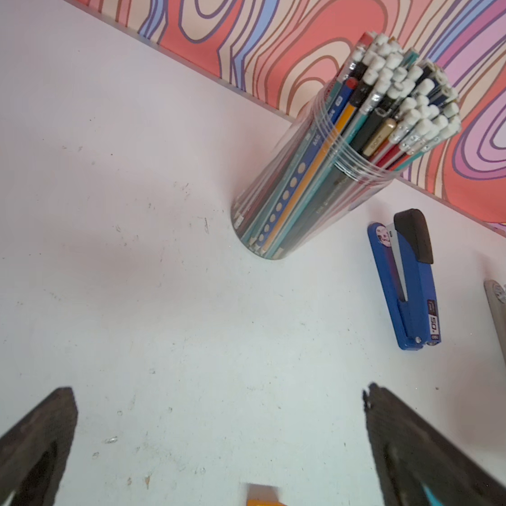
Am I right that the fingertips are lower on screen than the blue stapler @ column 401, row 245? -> yes
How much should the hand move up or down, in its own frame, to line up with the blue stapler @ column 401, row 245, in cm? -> down 8.4 cm
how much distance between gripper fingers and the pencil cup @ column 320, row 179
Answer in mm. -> 173 mm
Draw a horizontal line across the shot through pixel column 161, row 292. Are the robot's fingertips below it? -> yes
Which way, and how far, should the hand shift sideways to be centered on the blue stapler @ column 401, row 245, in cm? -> right 21.7 cm
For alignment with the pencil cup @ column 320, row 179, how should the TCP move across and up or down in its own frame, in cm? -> right 7.5 cm, up 2.1 cm
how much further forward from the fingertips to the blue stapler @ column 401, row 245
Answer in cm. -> 25.2 cm
